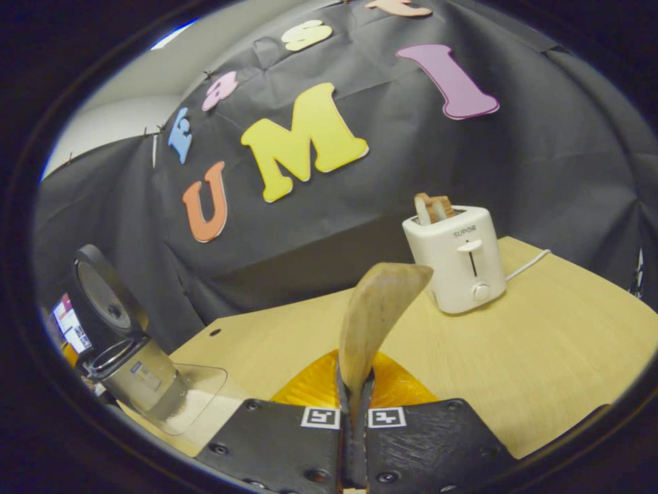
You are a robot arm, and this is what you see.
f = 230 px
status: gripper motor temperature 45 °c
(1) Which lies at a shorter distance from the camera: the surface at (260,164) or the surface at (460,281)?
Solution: the surface at (460,281)
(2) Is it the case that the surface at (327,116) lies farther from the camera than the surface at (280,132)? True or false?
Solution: false
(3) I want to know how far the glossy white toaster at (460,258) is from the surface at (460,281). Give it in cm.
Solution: 4.0 centimetres
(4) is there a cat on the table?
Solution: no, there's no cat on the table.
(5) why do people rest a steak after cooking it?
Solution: resting lets the juices settle back into the meat so it stays moist when you cut it.
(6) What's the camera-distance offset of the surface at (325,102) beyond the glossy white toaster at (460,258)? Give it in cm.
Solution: 21.5 centimetres
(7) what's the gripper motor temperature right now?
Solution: the gripper motor is at 45 °c.
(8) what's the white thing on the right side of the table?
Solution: it's a toaster with bread sticking out of the top.
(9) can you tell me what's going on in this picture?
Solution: a gripper is holding a wooden utensil over a light wood table with kitchen appliances on it, in front of a black cloth backdrop with colorful letters.
